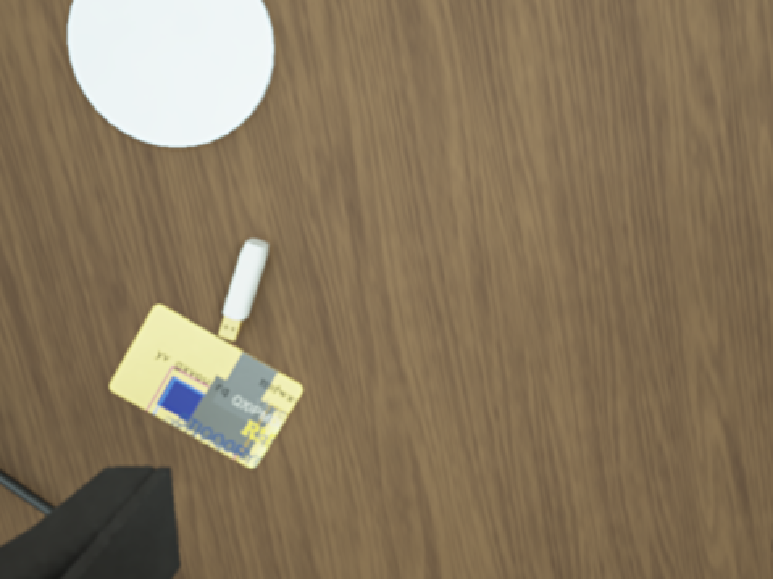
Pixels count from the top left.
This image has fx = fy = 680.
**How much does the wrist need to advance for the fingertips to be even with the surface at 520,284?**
23.1 cm

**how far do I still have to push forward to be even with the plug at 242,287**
21.9 cm

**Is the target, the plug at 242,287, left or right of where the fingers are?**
Left

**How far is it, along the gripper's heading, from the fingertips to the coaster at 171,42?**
22.8 cm

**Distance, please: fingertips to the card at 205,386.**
28.0 cm

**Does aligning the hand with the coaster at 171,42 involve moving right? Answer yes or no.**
No

